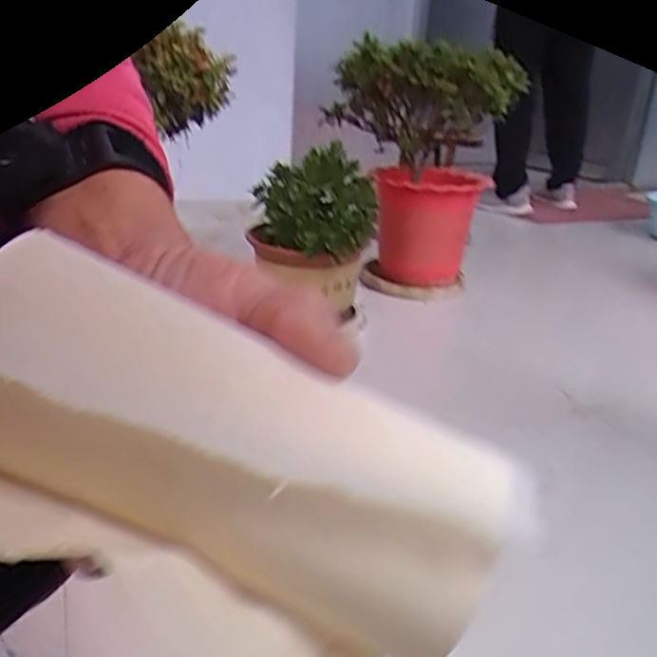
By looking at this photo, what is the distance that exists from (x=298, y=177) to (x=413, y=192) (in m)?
0.374

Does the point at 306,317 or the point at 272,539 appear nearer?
the point at 272,539

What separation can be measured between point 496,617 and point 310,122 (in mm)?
1572

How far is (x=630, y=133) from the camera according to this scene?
2.430 metres

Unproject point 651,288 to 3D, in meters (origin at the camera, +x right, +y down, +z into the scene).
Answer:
(0.861, -0.108, 1.721)

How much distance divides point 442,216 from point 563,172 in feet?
3.296

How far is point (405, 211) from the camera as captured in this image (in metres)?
1.458

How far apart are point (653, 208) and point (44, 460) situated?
238.9 cm

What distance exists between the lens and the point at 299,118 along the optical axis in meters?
2.185

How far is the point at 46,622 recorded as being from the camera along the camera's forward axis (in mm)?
619

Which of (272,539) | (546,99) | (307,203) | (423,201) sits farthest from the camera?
(546,99)

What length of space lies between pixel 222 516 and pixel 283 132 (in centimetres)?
216.7

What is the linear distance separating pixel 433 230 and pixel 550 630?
914 mm

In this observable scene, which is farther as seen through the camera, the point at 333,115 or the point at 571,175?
the point at 571,175

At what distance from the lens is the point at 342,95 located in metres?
1.352

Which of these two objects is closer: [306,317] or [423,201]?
[306,317]

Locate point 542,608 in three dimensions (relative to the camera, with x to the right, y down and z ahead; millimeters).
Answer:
(487, 636, 1469)

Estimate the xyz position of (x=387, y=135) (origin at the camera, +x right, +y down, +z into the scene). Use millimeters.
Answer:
(132, -429, 1436)

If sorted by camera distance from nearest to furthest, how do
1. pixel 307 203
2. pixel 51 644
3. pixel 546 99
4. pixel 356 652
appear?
pixel 356 652 < pixel 51 644 < pixel 307 203 < pixel 546 99

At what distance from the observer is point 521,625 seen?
1491 millimetres

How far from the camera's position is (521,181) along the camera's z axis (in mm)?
2122

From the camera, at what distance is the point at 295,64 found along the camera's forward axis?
2148 millimetres

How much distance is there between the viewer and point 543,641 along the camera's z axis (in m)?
1.440
